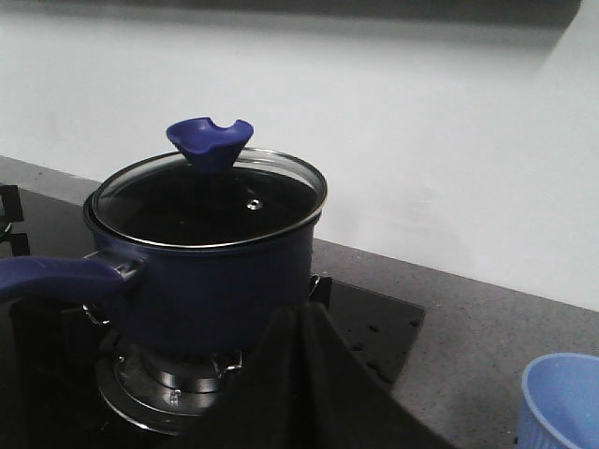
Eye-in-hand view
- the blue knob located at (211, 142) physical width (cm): 5
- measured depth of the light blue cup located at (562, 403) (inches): 10
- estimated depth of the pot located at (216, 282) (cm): 28
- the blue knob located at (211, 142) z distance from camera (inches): 13
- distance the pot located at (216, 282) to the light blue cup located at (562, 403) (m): 0.21
